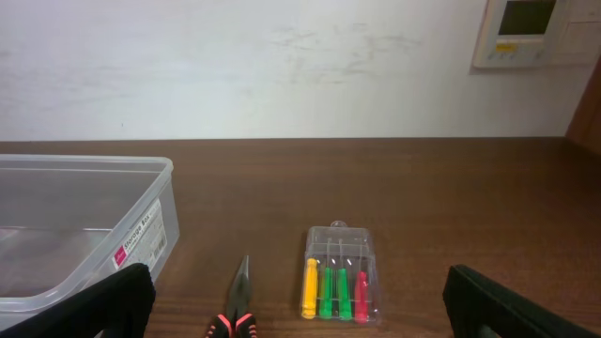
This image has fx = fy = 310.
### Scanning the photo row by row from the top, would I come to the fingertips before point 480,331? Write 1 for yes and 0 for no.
1

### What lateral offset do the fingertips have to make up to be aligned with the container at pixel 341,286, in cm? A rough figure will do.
right: 4

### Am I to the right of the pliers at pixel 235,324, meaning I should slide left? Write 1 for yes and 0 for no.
1

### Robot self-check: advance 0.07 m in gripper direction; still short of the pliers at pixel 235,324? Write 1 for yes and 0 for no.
1

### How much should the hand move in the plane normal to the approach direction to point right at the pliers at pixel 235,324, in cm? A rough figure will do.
left: 6; down: 16

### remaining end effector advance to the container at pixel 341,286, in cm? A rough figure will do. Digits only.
15

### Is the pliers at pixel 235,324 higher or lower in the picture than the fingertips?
lower

